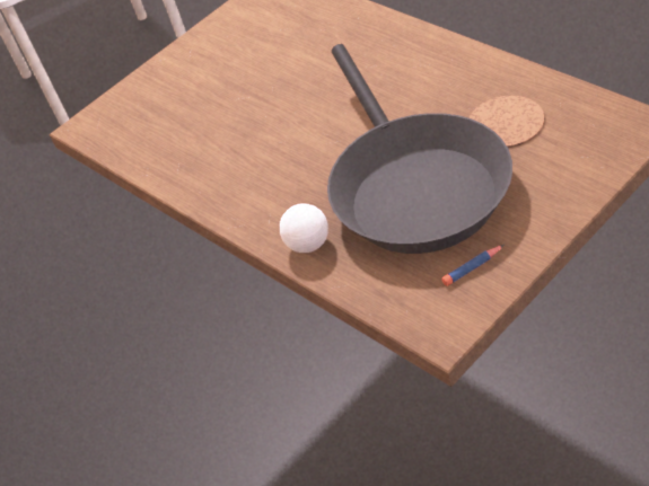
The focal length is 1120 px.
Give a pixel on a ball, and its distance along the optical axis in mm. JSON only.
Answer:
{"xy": [304, 228], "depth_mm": 1402}

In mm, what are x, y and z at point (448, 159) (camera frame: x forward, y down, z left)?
(1504, -112, -167)

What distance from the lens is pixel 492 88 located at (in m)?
1.591

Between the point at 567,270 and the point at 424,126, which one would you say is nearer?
the point at 424,126

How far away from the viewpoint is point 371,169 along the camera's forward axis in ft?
4.984

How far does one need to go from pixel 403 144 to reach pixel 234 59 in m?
0.382

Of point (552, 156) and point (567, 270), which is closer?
point (552, 156)

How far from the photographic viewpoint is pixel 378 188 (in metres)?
1.494

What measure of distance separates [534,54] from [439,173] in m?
1.483

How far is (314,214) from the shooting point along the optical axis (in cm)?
141.1

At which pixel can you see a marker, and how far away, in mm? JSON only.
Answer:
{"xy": [470, 266], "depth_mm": 1356}

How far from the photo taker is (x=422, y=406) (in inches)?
86.53

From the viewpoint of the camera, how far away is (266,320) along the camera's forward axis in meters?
2.441

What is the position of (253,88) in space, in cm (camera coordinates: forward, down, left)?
(171.0, -23.4, 10.8)

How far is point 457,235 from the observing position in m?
1.360

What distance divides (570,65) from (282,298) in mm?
967

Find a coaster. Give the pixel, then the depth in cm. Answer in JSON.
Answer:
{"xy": [511, 118], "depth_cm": 153.2}

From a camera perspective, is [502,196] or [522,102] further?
[522,102]

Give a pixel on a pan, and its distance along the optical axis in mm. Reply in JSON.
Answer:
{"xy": [417, 175], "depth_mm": 1496}

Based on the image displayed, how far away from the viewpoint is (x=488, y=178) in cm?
146.2

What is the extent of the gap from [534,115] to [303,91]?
35.6cm
